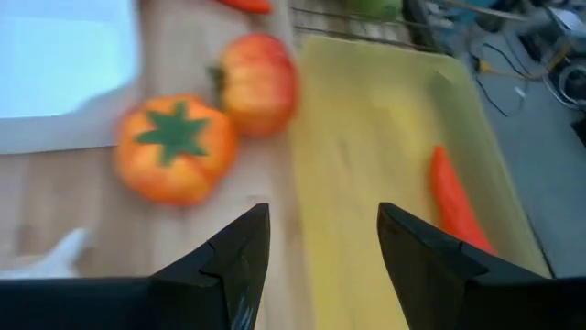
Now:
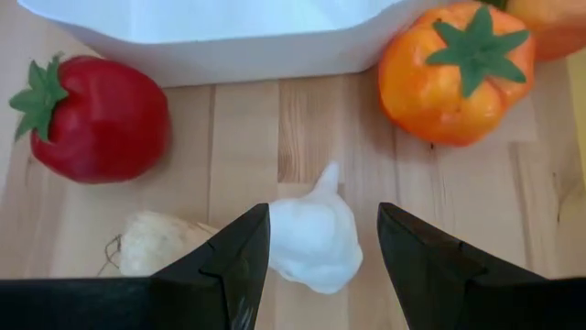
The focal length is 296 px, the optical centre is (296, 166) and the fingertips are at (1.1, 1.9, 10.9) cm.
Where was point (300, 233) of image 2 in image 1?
out of view
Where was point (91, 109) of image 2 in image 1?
out of view
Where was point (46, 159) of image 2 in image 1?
out of view
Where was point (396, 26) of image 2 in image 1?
[122, 111]
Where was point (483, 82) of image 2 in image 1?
[178, 156]
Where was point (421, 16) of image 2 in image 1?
[141, 104]
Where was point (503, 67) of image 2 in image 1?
[189, 145]
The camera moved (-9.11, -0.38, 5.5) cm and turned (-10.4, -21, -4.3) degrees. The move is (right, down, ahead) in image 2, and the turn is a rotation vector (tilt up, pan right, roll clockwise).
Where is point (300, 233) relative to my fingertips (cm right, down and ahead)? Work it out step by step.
Match in image 1: out of view, so can't triangulate
Depth ≈ 14.1 cm
Right of the camera = (x - centre x) × depth / focal length = (300 - 296) × 14.1 / 296 = 0.2 cm
Down from the camera = (y - centre y) × depth / focal length = (233 - 166) × 14.1 / 296 = 3.2 cm
Offset = (right, down, depth) - fingertips = (0.2, 3.2, 14.1) - (1.1, 1.9, 10.9) = (-0.9, 1.3, 3.2) cm
Between the fingers? no
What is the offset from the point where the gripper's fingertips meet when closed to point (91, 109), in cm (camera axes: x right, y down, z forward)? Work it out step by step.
Match in image 1: out of view, so can't triangulate
Depth ≈ 13.6 cm
Right of the camera = (x - centre x) × depth / focal length = (91 - 296) × 13.6 / 296 = -9.4 cm
Down from the camera = (y - centre y) × depth / focal length = (109 - 166) × 13.6 / 296 = -2.6 cm
Offset = (right, down, depth) - fingertips = (-9.4, -2.6, 13.6) - (1.1, 1.9, 10.9) = (-10.5, -4.5, 2.7) cm
Between the fingers? no
